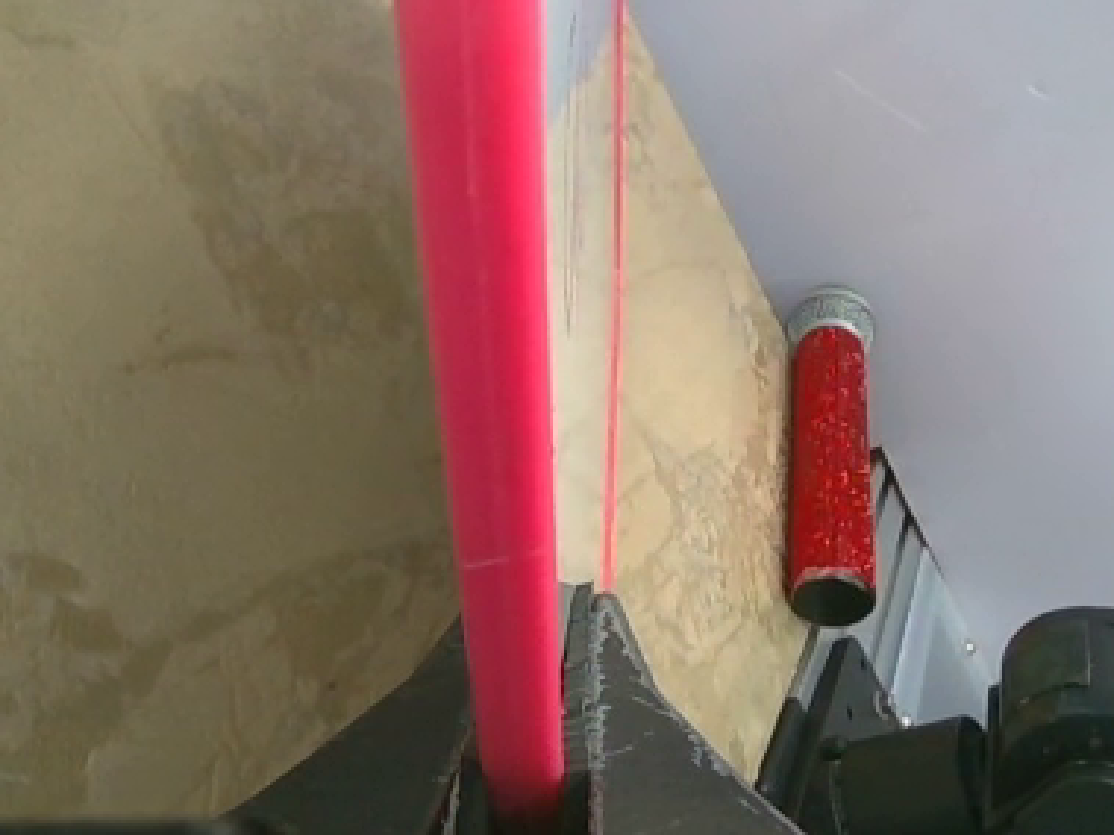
(1) will need to grip the red glittery tube at 833,327, how wide is it
Reply in plain English.
Solution: Roughly 3.8 centimeters.
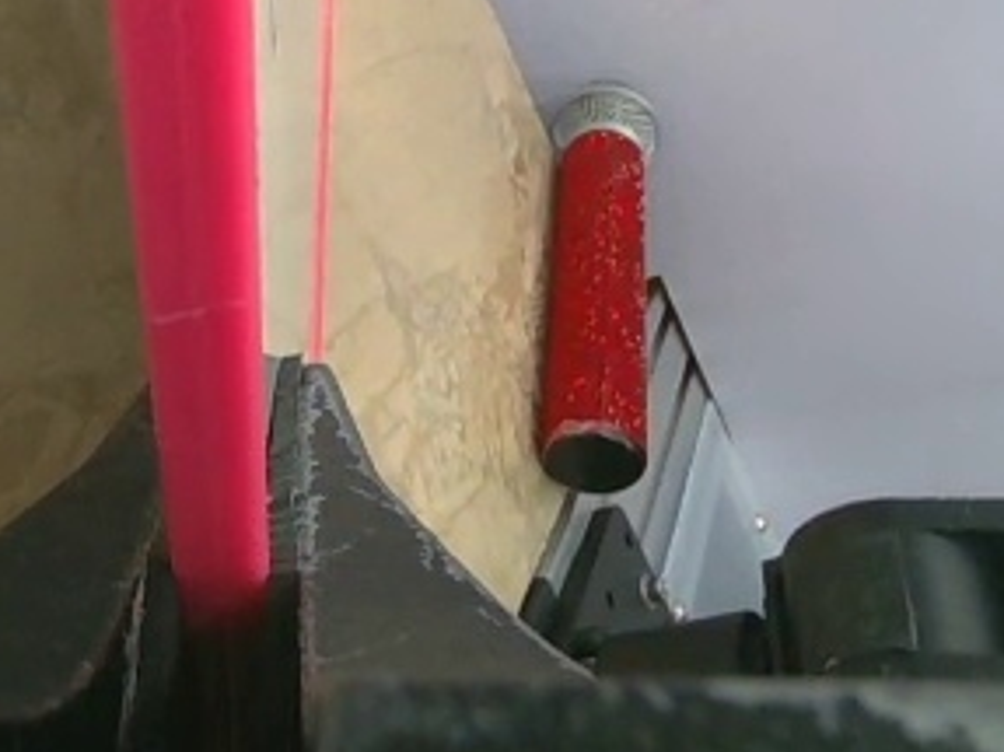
(2) will need to grip the red glittery cylinder at 603,131, how wide is it
Reply in plain English.
Solution: Roughly 4.0 centimeters.
